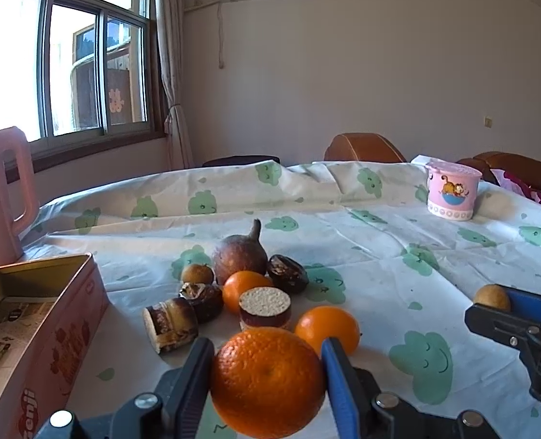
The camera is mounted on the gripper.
(1) Estimate how far the surface at (422, 185) lies from the surface at (372, 126) in the physical scene.
Solution: 2.1 meters.
(2) From where the camera stands, is the surface at (48, 168) or the surface at (372, 126) closer?
Solution: The surface at (48, 168).
(3) How far off is the surface at (422, 185) from whoever took this picture?
Solution: 0.5 meters.
(4) hey which is further back, the surface at (415, 198) or the surface at (320, 113)
Solution: The surface at (320, 113).
(5) Looking at this photo, what's the depth of the surface at (286, 104)?
Solution: 2.4 meters.
(6) Give me the range from the camera to the surface at (502, 130).
Solution: 2.2 meters.
(7) Straight-line distance, the surface at (48, 168) to the surface at (320, 113)?
Solution: 2.1 meters.
